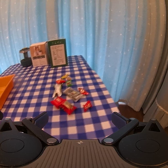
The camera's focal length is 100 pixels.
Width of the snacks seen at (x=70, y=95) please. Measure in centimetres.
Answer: ~4.2 centimetres
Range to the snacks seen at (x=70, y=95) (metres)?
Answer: ~0.414 metres
